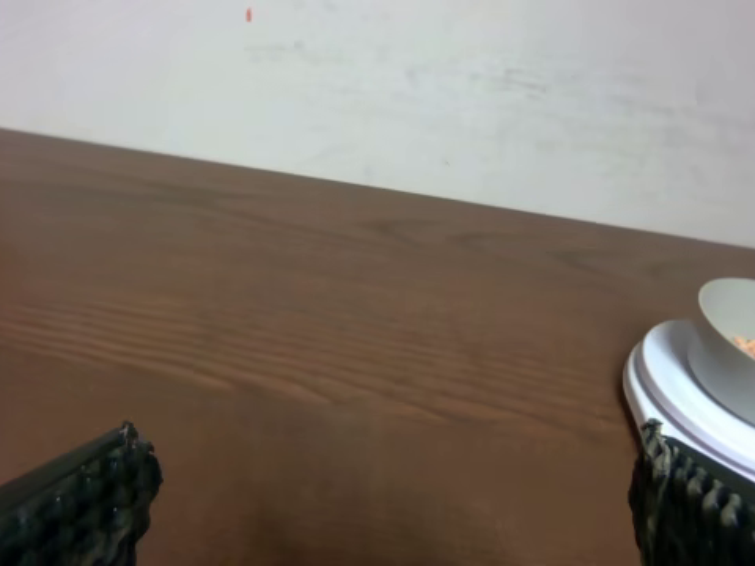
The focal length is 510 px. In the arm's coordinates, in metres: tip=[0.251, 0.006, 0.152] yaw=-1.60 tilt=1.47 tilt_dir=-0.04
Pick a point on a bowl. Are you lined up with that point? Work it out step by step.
Bowl: at (752, 308)
Where the gripper would land if lowered vertically: below the picture
Offset right in the picture ≈ 0.261 m
Offset up in the picture ≈ 0.227 m
Picture right, in the arm's axes = (cos(yaw), sin(yaw)) = (cos(-1.60), sin(-1.60)) = (-0.029, -1.000)
Picture up, in the arm's axes = (-sin(yaw), cos(yaw)) = (1.000, -0.029)
Move = offset right × picture right + offset up × picture up = 0.261 × (-0.029, -1.000) + 0.227 × (1.000, -0.029) = (0.219, -0.268) m
Goal = tip + move = (0.251, 0.006) + (0.219, -0.268) = (0.470, -0.262) m
Length of the move = √(0.219² + (-0.268)²) = 0.346 m
Lined up (within 0.02 m)? 0.346 ≥ 0.02, so no
